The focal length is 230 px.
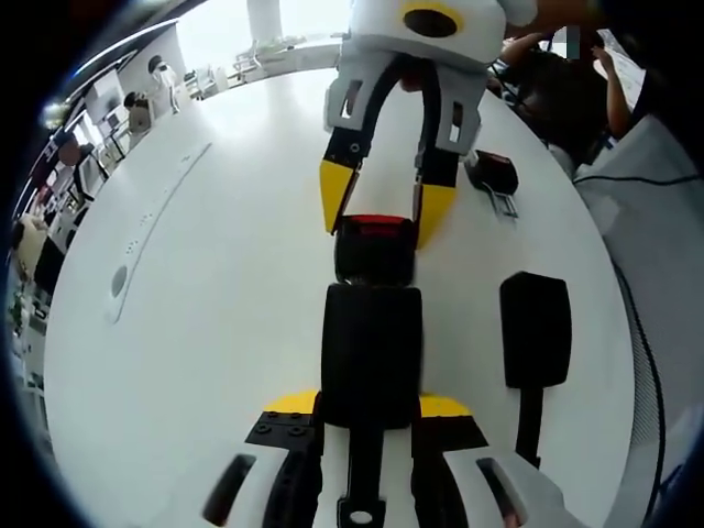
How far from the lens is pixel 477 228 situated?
0.565 ft

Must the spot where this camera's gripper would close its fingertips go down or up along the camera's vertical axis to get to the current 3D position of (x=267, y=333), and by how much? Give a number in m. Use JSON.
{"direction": "up", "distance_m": 0.025}

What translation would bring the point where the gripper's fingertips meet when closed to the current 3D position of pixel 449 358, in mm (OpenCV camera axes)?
(49, -12, 15)

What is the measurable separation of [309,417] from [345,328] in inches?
1.82

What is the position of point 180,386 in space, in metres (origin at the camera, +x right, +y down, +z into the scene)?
(-0.131, 0.075, 0.116)

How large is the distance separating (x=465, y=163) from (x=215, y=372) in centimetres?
27.8

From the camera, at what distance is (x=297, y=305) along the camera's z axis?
5.73 inches

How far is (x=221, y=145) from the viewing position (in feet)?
0.809

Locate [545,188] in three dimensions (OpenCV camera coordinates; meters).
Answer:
(0.223, -0.114, 0.204)

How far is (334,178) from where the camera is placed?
0.425 feet

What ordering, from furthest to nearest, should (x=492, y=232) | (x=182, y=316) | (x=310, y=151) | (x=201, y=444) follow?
(x=310, y=151), (x=492, y=232), (x=182, y=316), (x=201, y=444)

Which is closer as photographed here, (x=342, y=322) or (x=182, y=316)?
(x=342, y=322)

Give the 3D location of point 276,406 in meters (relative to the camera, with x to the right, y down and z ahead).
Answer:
(-0.036, 0.052, 0.082)

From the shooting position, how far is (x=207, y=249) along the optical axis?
0.166 meters

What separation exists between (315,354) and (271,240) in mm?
94

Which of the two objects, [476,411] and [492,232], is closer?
[476,411]

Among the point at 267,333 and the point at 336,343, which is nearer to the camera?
the point at 336,343

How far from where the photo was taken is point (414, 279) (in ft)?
0.501

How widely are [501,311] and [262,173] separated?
0.809ft

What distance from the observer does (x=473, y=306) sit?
14.4 centimetres

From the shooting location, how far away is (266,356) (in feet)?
0.427

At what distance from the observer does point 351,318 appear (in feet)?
0.370

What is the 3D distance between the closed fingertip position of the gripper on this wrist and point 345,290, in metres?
0.055

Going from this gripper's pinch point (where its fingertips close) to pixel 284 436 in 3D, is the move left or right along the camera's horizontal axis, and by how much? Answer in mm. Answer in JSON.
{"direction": "left", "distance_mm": 30}

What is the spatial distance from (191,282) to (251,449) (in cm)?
15.5

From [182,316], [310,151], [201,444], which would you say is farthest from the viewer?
[310,151]

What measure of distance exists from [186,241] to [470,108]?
0.252 m
